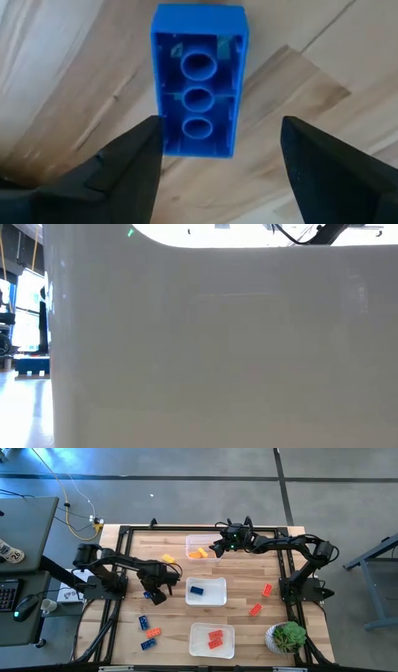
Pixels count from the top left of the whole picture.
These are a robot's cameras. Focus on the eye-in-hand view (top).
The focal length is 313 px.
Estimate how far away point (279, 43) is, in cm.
13.0
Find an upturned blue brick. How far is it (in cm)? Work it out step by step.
Location: (199, 82)
Opposite edges: (154, 81), (242, 81)
Size in pixels = 242 - 154 = 88 px
Physical size ≈ 3.2 cm
Distance from the camera = focal length · physical size / size in pixels = 313 · 3.2 / 88 = 11.4 cm
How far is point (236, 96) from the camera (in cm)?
11.8
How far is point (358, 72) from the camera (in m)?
0.139
